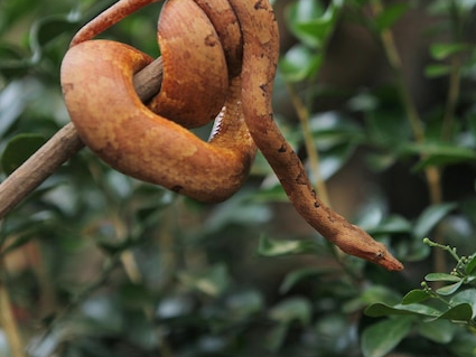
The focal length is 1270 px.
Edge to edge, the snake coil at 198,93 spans 11 centimeters.
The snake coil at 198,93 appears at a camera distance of 64 centimeters.
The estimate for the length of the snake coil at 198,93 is 20 centimeters.
